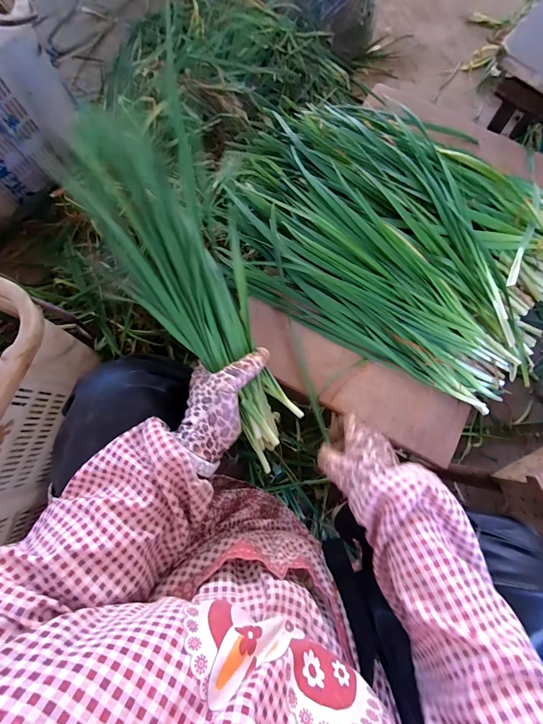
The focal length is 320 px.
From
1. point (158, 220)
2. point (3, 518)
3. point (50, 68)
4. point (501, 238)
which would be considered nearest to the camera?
point (158, 220)

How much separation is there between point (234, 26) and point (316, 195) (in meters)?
0.57

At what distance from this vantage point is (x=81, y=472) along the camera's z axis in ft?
0.99

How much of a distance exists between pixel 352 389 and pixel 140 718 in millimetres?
357

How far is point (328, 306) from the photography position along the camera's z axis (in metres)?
0.45

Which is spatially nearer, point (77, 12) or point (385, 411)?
point (385, 411)

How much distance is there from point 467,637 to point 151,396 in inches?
13.29

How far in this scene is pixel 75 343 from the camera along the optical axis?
59.8 centimetres

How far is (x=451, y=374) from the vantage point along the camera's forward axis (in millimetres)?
415

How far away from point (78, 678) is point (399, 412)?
1.292ft

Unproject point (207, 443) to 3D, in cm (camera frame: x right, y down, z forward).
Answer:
(-6.5, 8.3, 32.2)

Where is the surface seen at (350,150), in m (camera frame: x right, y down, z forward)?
(0.116, -0.308, 0.459)

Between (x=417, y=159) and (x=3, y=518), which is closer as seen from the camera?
(x=417, y=159)

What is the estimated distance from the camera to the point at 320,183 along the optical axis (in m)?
0.46

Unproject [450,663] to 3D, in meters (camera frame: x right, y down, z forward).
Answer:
(0.137, 0.232, 0.242)

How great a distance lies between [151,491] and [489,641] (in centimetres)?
28.8

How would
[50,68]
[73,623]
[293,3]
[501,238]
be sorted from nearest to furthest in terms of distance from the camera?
[73,623] < [501,238] < [50,68] < [293,3]

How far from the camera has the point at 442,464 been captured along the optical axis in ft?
1.37

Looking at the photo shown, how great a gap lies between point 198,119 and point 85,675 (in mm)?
835

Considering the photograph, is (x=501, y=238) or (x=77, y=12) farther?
(x=77, y=12)

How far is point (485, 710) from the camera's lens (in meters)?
0.21

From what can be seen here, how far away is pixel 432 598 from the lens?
0.846 feet

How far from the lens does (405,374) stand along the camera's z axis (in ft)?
1.42
